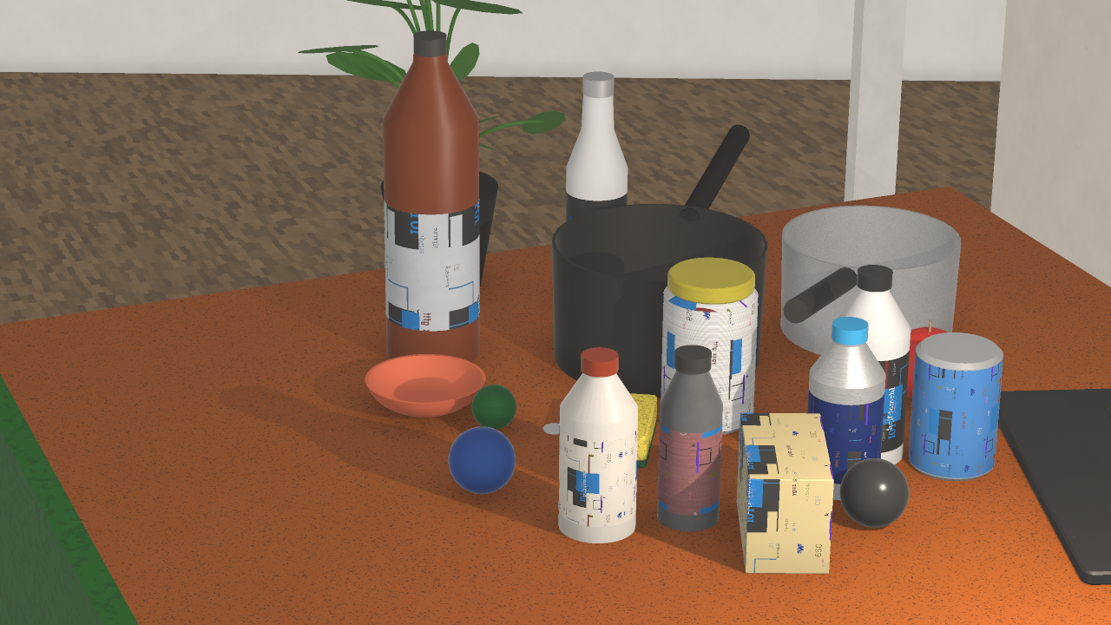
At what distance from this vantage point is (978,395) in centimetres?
226.1

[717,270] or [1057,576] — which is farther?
[717,270]

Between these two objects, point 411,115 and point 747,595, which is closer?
point 747,595

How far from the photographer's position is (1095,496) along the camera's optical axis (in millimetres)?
2243

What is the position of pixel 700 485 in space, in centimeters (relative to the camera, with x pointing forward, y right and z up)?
(219.0, 11.9, -14.1)

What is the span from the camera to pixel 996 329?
2599 mm

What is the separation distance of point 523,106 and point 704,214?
2.669m

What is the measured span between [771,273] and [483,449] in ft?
1.932

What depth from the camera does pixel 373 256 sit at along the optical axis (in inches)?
176.47

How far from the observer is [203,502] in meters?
2.247

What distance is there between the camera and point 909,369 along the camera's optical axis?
7.915 feet

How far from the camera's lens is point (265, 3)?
5330 mm

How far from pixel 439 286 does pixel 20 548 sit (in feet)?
2.222

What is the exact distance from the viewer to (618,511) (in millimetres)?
2179

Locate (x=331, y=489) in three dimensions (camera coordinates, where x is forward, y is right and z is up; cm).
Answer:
(227.1, -19.0, -14.9)

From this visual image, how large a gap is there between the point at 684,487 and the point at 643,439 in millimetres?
121

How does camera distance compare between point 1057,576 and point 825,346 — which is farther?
point 825,346

